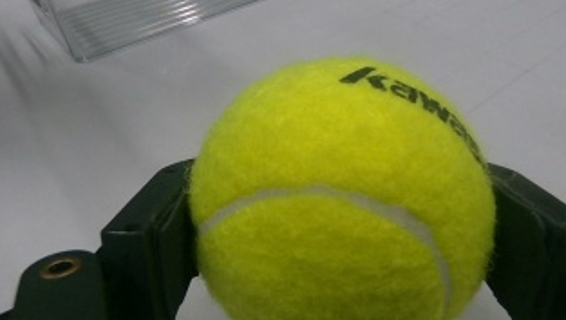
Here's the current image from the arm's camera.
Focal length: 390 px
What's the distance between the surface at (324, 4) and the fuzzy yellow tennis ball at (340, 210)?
Somewhere around 30.9 cm.

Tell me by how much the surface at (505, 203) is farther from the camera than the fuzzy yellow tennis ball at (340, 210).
Something like 2.2 cm.

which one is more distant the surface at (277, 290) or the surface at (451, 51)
The surface at (451, 51).

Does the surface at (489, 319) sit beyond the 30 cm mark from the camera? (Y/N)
N

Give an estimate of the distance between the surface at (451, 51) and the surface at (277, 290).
Estimated: 25.8 cm.

